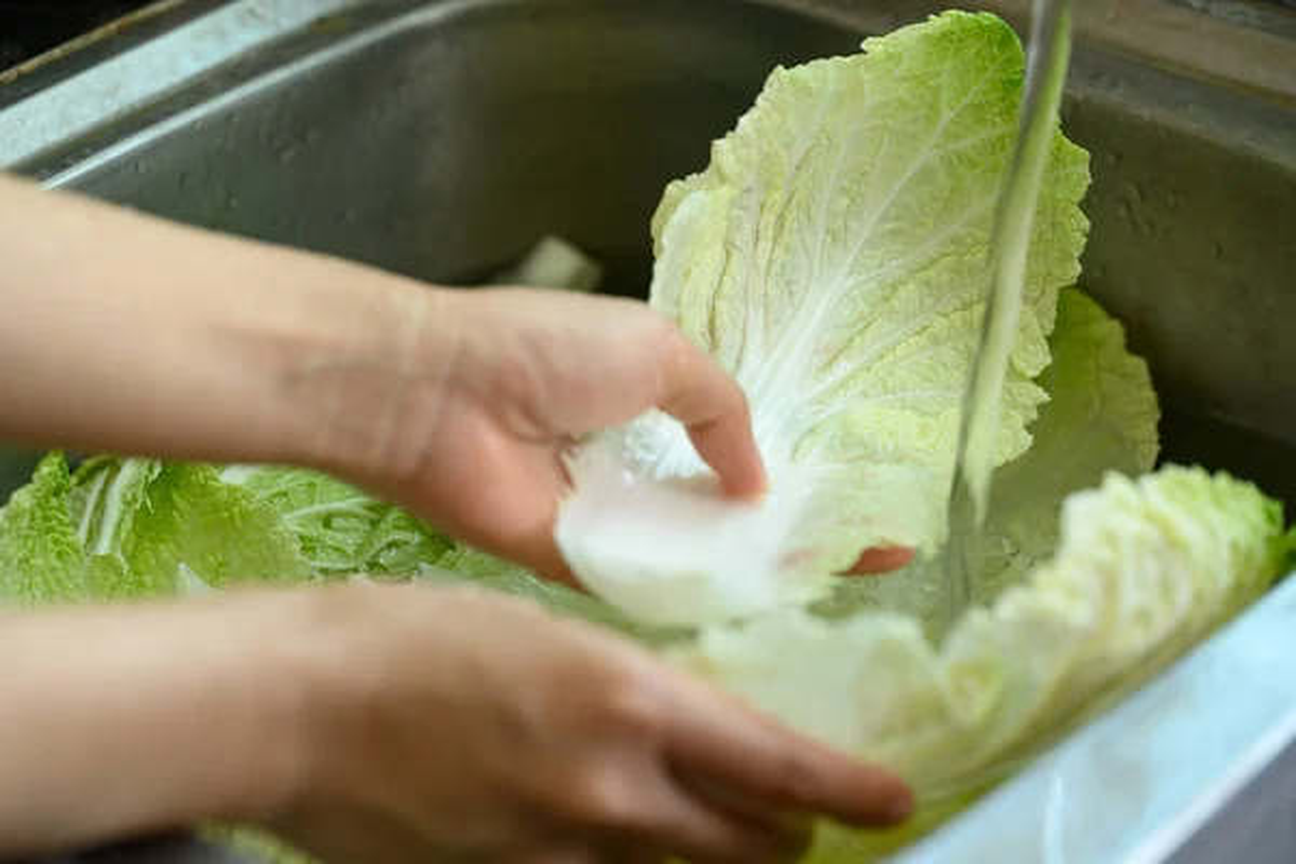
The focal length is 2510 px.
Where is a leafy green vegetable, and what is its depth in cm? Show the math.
Position in the image: (830, 325)
Edge pixels: (670, 623), (994, 18)
Apparent size = √((994 − 670)² + (623 − 18)²) = 686 px
Physical size ≈ 20.0 cm
Distance = focal length × physical size ÷ apparent size = 2510 × 20.0 ÷ 686 = 73.2 cm
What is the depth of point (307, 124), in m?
0.834
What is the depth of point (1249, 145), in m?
0.762
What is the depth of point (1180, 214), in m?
0.786
